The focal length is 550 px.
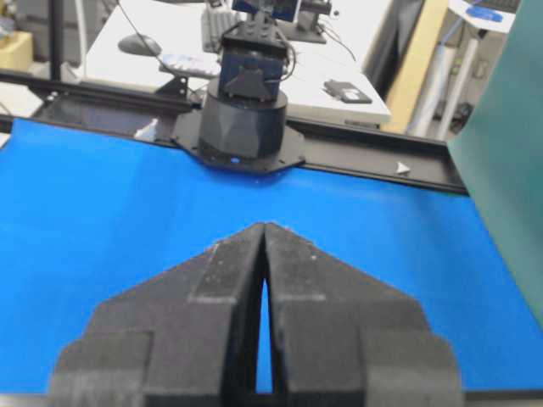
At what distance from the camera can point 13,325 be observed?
47.4cm

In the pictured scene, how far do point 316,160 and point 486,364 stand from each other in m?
0.379

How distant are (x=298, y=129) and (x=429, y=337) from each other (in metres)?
0.821

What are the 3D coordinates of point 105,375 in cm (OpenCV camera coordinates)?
(-2.3, 2.3, 7.8)

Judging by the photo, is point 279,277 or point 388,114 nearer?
point 279,277

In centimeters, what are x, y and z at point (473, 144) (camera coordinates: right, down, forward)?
(31.2, -10.1, 83.7)

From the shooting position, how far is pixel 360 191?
76.3 centimetres

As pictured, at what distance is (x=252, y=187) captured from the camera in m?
0.718

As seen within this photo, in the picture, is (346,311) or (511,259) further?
(511,259)

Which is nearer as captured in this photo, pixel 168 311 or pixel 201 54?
pixel 168 311

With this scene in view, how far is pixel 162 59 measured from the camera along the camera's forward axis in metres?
1.109

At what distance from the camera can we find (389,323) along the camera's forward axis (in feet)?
0.271

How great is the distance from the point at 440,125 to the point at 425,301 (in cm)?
130.5

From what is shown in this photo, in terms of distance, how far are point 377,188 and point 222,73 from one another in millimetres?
265

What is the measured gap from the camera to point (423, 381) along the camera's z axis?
7.7 centimetres

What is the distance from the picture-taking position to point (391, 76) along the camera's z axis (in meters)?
1.749

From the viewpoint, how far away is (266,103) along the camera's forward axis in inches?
29.11

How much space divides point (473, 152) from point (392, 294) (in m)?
0.797

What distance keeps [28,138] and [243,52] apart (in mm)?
301

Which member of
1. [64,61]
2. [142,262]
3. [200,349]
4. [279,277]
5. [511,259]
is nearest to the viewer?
[200,349]

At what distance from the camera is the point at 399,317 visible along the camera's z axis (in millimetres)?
84

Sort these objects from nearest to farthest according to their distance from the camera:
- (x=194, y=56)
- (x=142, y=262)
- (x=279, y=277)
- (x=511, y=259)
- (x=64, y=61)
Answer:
(x=279, y=277)
(x=142, y=262)
(x=511, y=259)
(x=64, y=61)
(x=194, y=56)

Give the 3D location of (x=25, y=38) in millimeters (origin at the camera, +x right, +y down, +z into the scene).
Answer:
(-970, -693, 2212)
